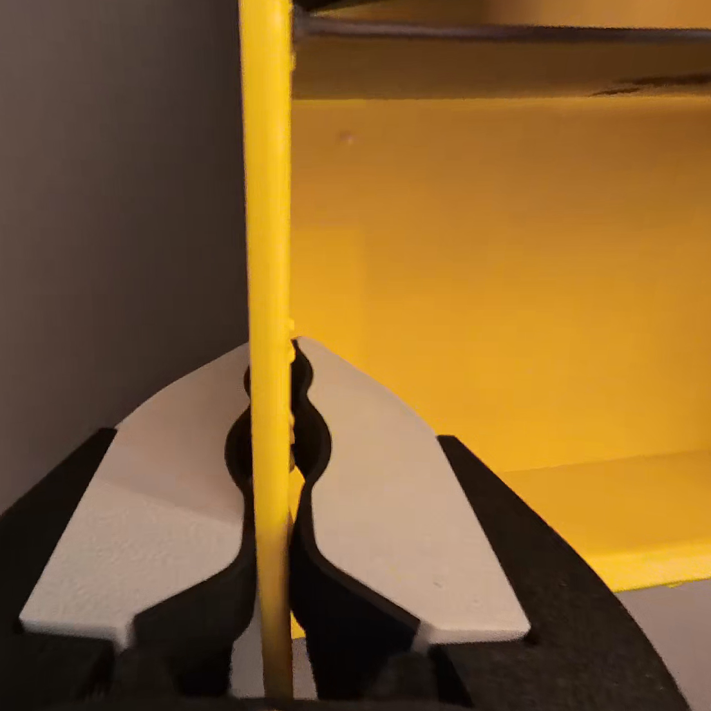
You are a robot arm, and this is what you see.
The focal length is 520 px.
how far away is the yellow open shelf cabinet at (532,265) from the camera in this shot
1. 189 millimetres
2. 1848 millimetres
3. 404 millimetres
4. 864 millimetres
1. 189 millimetres
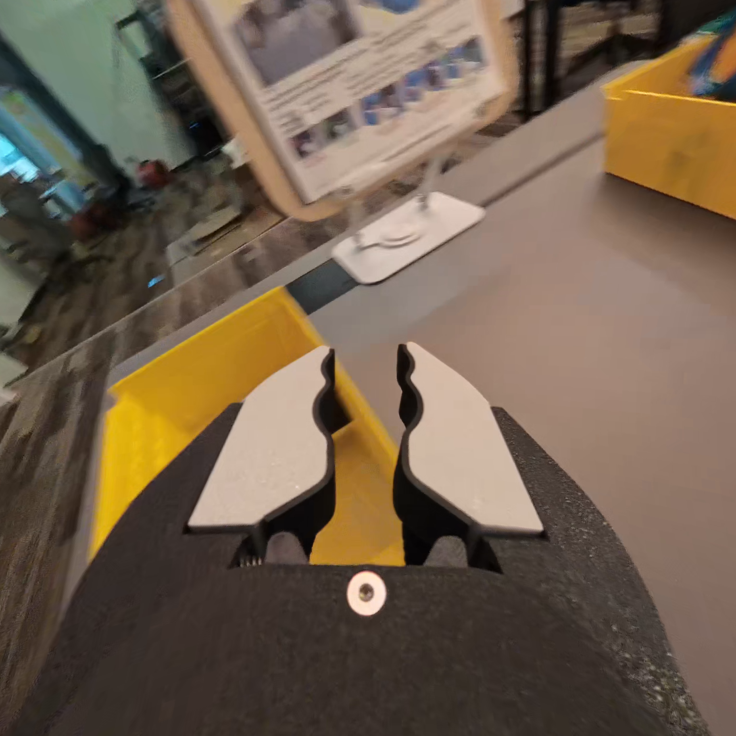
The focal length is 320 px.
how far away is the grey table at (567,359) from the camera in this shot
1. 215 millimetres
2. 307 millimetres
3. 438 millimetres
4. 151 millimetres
2. 307 millimetres
